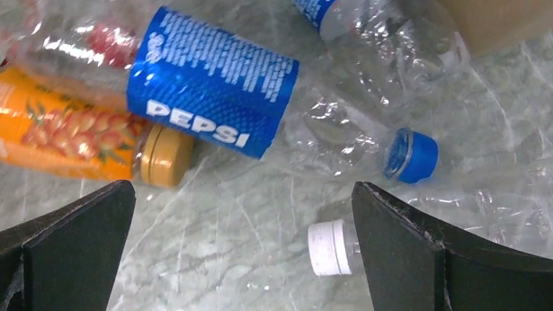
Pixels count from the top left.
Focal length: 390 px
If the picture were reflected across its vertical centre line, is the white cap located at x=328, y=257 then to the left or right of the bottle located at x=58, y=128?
left
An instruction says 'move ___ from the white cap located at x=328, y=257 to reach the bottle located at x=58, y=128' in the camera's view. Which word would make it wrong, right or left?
right
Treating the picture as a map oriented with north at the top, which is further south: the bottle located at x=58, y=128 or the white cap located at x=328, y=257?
the white cap
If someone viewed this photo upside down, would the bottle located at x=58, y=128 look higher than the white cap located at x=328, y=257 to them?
no
